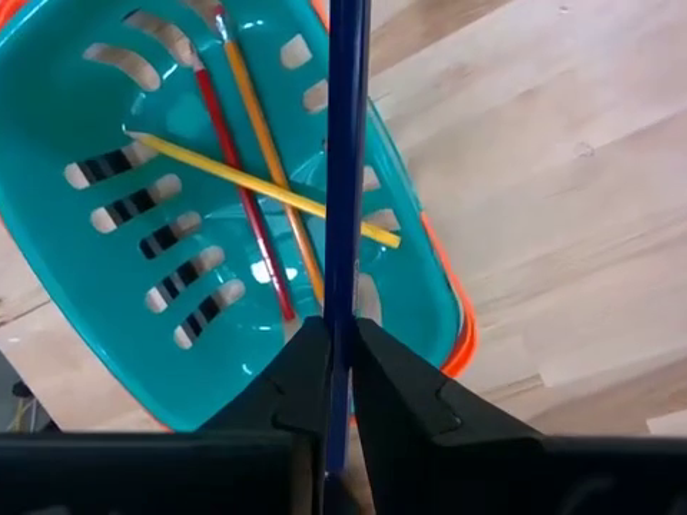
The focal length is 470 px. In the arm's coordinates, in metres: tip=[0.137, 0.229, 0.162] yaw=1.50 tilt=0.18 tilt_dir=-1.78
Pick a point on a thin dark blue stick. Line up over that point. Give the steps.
Thin dark blue stick: pixel (348, 79)
Spot straight below the gripper: (377, 203)
Error right in the picture: about -0.001 m
Error up in the picture: about 0.057 m
Picture right, in the arm's axes = (cos(yaw), sin(yaw)) = (cos(1.50), sin(1.50)) = (0.071, 0.997)
Picture up, in the arm's axes = (-sin(yaw), cos(yaw)) = (-0.997, 0.071)
Move = error right * picture right + error up * picture up = -0.001 * (0.071, 0.997) + 0.057 * (-0.997, 0.071) = (-0.057, 0.003) m
New position = tip + move = (0.137, 0.229) + (-0.057, 0.003) = (0.080, 0.232) m
Length of the move = sqrt((-0.057)^2 + 0.003^2) = 0.057 m
Lined up already (within 0.02 m)? 0.057 >= 0.02, so no
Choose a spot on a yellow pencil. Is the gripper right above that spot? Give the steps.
Yellow pencil: pixel (291, 199)
Spot straight below the gripper: (377, 203)
Error right in the picture: about -0.048 m
Error up in the picture: about 0.002 m
Picture right, in the arm's axes = (cos(yaw), sin(yaw)) = (cos(1.50), sin(1.50)) = (0.071, 0.997)
Picture up, in the arm's axes = (-sin(yaw), cos(yaw)) = (-0.997, 0.071)
Move = error right * picture right + error up * picture up = -0.048 * (0.071, 0.997) + 0.002 * (-0.997, 0.071) = (-0.005, -0.048) m
New position = tip + move = (0.137, 0.229) + (-0.005, -0.048) = (0.132, 0.181) m
Length of the move = sqrt((-0.005)^2 + (-0.048)^2) = 0.048 m
Lined up (within 0.02 m)? 0.048 >= 0.02, so no
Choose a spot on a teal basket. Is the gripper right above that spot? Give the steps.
Teal basket: pixel (52, 102)
Spot straight below the gripper: (377, 203)
Error right in the picture: about -0.157 m
Error up in the picture: about 0.056 m
Picture right, in the arm's axes = (cos(yaw), sin(yaw)) = (cos(1.50), sin(1.50)) = (0.071, 0.997)
Picture up, in the arm's axes = (-sin(yaw), cos(yaw)) = (-0.997, 0.071)
Move = error right * picture right + error up * picture up = -0.157 * (0.071, 0.997) + 0.056 * (-0.997, 0.071) = (-0.067, -0.153) m
New position = tip + move = (0.137, 0.229) + (-0.067, -0.153) = (0.070, 0.076) m
Length of the move = sqrt((-0.067)^2 + (-0.153)^2) = 0.167 m
Lined up (within 0.02 m)? 0.167 >= 0.02, so no
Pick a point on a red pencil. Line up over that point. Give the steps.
Red pencil: pixel (205, 80)
Spot straight below the gripper: (377, 203)
Error right in the picture: about -0.098 m
Error up in the picture: about 0.067 m
Picture right, in the arm's axes = (cos(yaw), sin(yaw)) = (cos(1.50), sin(1.50)) = (0.071, 0.997)
Picture up, in the arm's axes = (-sin(yaw), cos(yaw)) = (-0.997, 0.071)
Move = error right * picture right + error up * picture up = -0.098 * (0.071, 0.997) + 0.067 * (-0.997, 0.071) = (-0.074, -0.093) m
New position = tip + move = (0.137, 0.229) + (-0.074, -0.093) = (0.063, 0.136) m
Length of the move = sqrt((-0.074)^2 + (-0.093)^2) = 0.119 m
Lined up already (within 0.02 m)? 0.119 >= 0.02, so no
